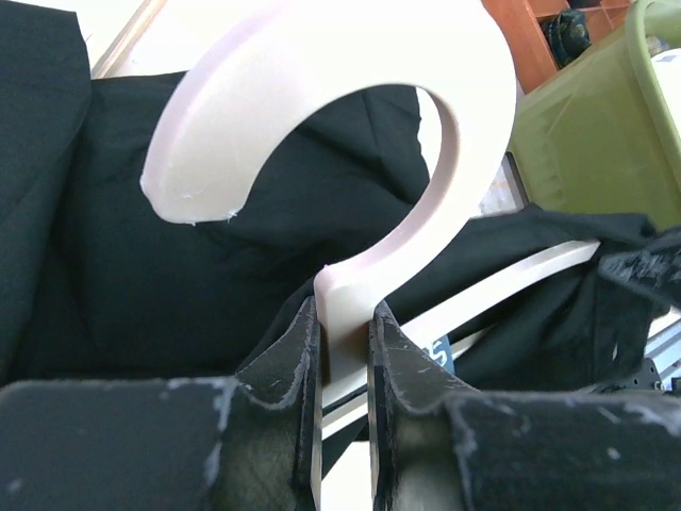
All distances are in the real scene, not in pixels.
The segment joining point (297, 432) and point (436, 233) has a length of 6.0 centimeters.
In this image, the depth of point (279, 161) is roughly 32.5 centimeters.
From the viewpoint of this photo, point (460, 282) is 18.3 centimeters away.
